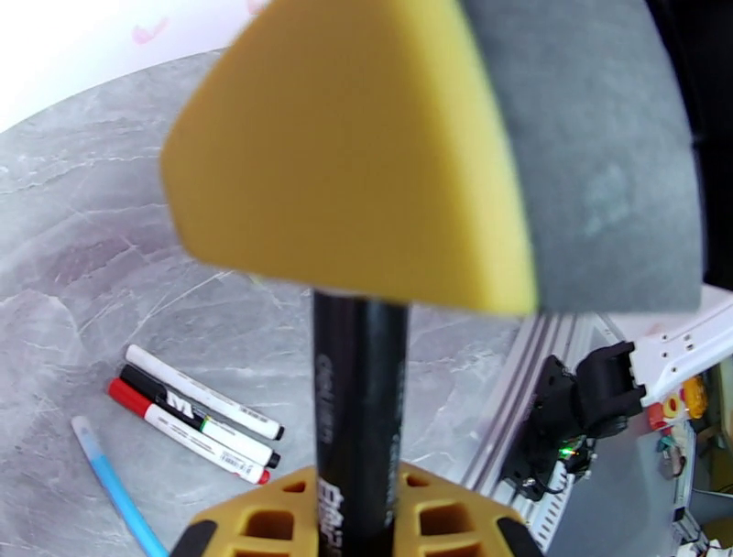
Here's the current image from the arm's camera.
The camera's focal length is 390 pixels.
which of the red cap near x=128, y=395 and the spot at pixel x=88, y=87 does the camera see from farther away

spot at pixel x=88, y=87

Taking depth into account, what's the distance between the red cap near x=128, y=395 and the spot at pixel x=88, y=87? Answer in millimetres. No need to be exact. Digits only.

484

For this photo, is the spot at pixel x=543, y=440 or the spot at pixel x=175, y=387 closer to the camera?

spot at pixel x=175, y=387

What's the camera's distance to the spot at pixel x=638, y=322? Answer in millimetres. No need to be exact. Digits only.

571

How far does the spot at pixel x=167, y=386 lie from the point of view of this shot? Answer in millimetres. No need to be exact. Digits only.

274

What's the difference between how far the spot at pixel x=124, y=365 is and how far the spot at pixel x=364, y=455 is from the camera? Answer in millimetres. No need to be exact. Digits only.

216

